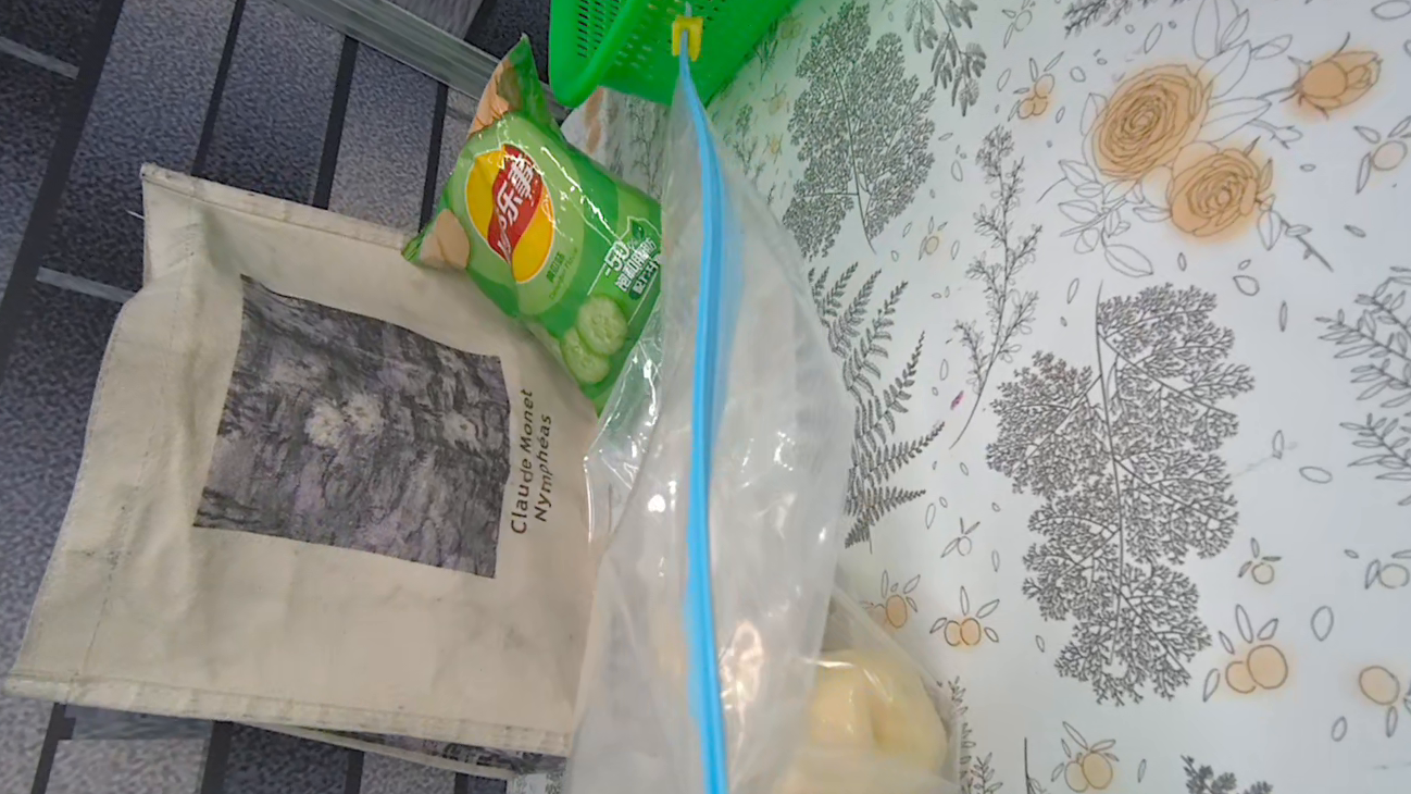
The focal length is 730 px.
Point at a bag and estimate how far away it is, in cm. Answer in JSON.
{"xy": [321, 557], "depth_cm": 41.3}
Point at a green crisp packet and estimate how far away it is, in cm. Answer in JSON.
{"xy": [545, 226], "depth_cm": 45.9}
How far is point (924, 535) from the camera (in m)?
0.309
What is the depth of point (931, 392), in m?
0.321
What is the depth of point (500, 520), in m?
0.479
